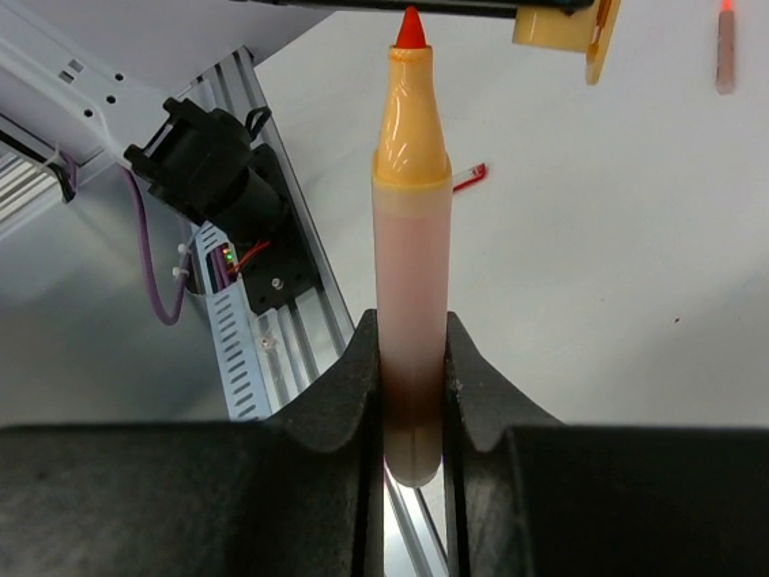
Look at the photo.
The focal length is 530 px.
How wide is the orange-peach pen at 411,161, for grasping purposes in mm? Digits only.
13
Camera distance of the orange-peach pen at 411,161 in mm? Digits only.
84
